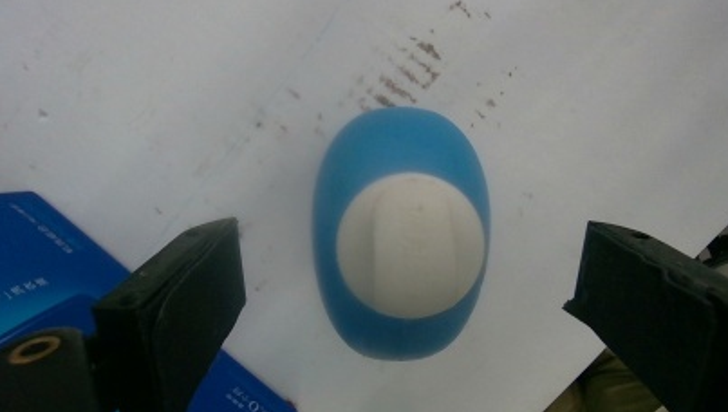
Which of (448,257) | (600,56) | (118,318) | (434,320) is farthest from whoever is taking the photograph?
(600,56)

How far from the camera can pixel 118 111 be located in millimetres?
270

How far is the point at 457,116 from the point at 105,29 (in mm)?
244

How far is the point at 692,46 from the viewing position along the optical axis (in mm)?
259

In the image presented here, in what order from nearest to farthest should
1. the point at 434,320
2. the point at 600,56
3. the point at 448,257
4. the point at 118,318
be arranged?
the point at 118,318 → the point at 448,257 → the point at 434,320 → the point at 600,56

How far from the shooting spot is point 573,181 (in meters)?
0.27

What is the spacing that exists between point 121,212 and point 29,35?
0.13m

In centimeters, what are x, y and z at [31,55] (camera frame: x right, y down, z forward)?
(-22.5, -10.2, 26.7)

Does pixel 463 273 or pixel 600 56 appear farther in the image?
pixel 600 56

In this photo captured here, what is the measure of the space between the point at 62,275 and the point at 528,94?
1.031ft

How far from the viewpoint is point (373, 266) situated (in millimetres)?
81

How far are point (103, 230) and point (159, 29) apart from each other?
144 millimetres

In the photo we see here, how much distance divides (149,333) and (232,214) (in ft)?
0.73

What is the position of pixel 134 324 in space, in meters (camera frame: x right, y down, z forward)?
(-0.035, 0.018, 0.060)

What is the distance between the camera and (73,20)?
26.4 cm

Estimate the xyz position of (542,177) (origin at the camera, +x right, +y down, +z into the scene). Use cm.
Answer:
(12.5, -1.9, 27.1)

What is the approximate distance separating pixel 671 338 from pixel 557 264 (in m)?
0.23

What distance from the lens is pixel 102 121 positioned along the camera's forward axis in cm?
27.1

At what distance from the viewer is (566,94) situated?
0.867 ft

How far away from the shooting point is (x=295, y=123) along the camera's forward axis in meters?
0.27

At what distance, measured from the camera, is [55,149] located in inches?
10.77

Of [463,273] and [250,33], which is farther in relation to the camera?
[250,33]

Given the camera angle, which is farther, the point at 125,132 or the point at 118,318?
the point at 125,132
